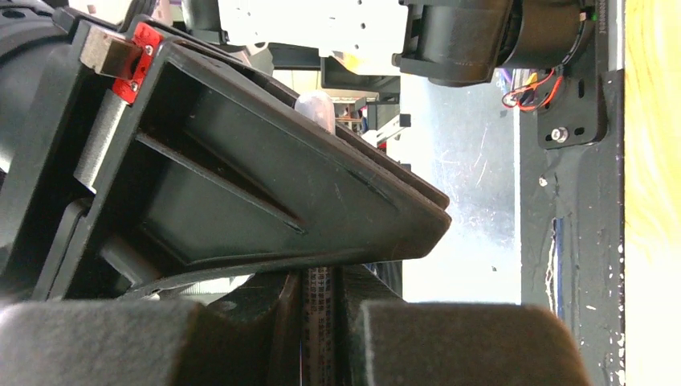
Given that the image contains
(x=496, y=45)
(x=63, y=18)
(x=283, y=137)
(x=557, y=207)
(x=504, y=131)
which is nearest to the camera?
(x=283, y=137)

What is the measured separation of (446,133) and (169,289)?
1.758 ft

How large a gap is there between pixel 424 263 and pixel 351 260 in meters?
0.61

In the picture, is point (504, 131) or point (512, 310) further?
point (504, 131)

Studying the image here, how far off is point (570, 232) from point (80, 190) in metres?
0.35

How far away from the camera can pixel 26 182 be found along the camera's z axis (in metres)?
0.09

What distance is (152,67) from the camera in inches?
3.08

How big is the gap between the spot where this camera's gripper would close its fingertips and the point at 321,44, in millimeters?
220

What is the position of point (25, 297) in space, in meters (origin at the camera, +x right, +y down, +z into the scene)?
(-0.093, 0.032, 0.102)

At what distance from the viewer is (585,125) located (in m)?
0.28

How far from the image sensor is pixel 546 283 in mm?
336

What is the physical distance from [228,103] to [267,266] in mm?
44

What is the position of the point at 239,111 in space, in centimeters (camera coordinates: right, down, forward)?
(-2.5, -2.0, 8.7)

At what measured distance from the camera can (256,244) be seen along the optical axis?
0.10 metres

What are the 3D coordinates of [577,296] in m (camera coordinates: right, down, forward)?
(0.210, 0.092, 0.300)

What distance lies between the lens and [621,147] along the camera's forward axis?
25.7cm

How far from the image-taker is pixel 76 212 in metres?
0.10

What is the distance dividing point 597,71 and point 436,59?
0.424ft

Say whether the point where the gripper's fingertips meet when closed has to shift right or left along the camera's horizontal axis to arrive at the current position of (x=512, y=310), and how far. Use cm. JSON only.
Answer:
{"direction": "right", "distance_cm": 2.3}

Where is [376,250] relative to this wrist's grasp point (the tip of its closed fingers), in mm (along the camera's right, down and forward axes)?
(16, -4, -61)

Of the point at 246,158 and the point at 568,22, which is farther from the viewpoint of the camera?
the point at 568,22

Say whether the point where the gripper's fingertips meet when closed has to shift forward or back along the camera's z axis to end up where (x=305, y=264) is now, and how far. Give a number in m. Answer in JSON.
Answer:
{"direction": "back", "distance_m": 0.057}

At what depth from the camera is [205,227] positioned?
9.7 centimetres

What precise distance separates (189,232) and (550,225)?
340 mm

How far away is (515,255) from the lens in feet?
1.26

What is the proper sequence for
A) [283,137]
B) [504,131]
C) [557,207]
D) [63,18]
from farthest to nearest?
[504,131] > [557,207] > [63,18] > [283,137]

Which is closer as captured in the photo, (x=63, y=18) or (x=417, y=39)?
(x=63, y=18)
